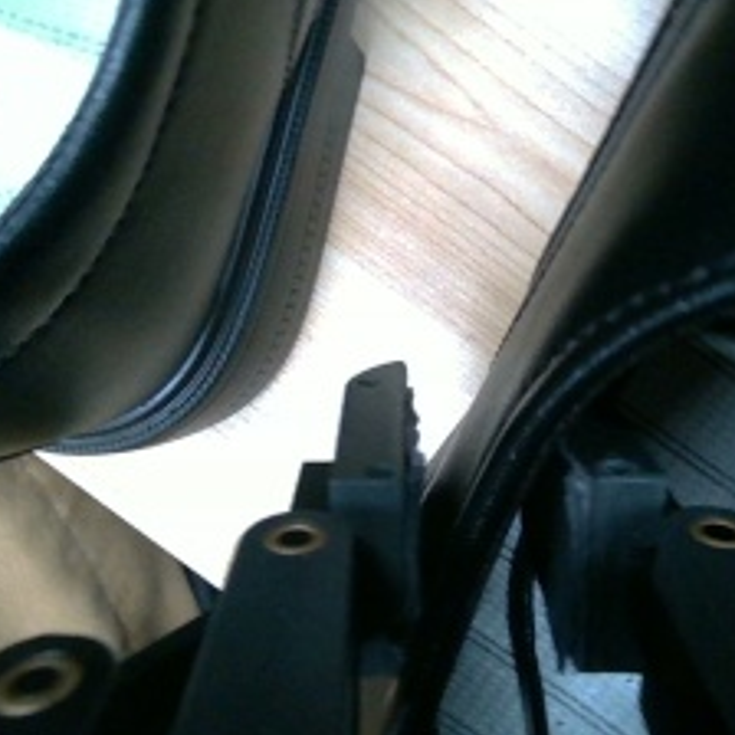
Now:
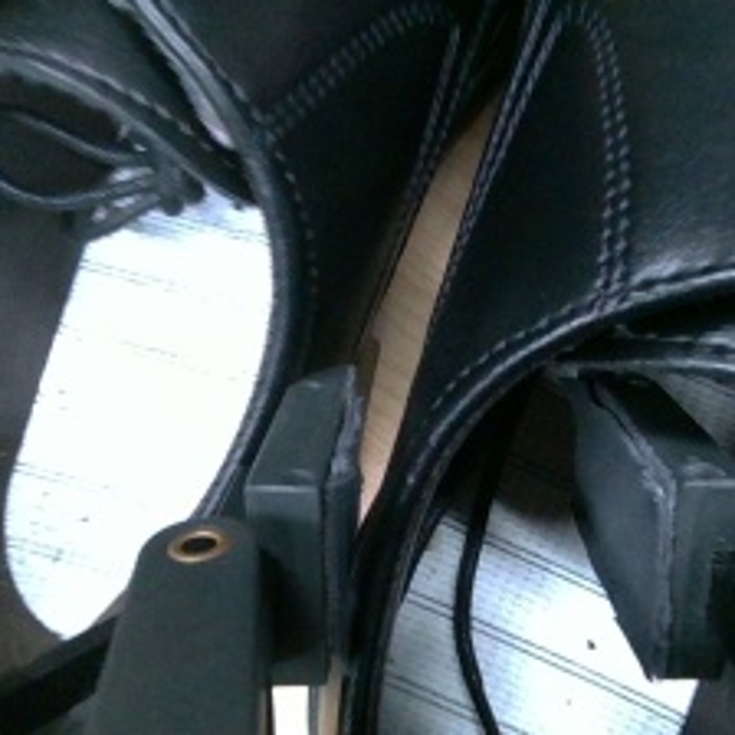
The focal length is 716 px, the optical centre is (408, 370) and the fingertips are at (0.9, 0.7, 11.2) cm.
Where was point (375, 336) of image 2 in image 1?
[357, 41]
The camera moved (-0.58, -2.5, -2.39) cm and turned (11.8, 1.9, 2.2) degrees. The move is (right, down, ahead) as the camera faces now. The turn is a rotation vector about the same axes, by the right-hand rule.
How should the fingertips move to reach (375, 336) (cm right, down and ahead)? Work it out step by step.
Same point in image 1: (357, 41)
Lens distortion: small
Without the rotation = (357, 41) rotated by (-11.8, -1.9, -2.2) degrees = (328, 208)
Parallax in y = 208 - 336 = -128 px
Pixels from centre = 208 - 370 = -162 px
Depth = (focal length · move down - pixels from centre · move ahead) / parallax = (716 · (-2.5) - (-162) · (-2.39)) / (-128) = (-1790 - 387.18) / (-128) = -2177.18 / (-128) = 17.0 cm
Right of the camera = (x - centre x) · depth / focal length = (375 - 408) · 17.0 / 716 = -0.8 cm
Down from the camera = (y - centre y) · depth / focal length = (336 - 370) · 17.0 / 716 = -0.8 cm
Offset = (right, down, depth) - fingertips = (-0.8, -0.8, 17.0) - (0.9, 0.7, 11.2) = (-1.7, -1.5, 5.8) cm
Between the fingers? no
